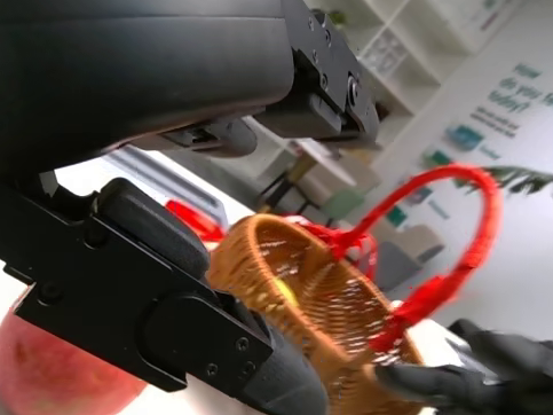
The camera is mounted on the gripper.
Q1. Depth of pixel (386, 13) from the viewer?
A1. The camera is 3.581 metres from pixel (386, 13).

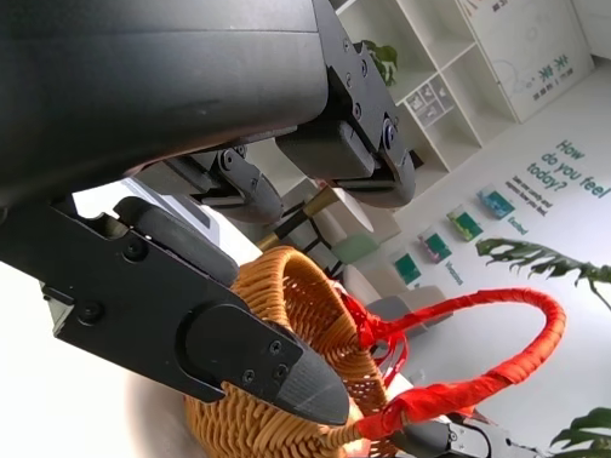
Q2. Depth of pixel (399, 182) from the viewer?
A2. The camera is 0.151 metres from pixel (399, 182).

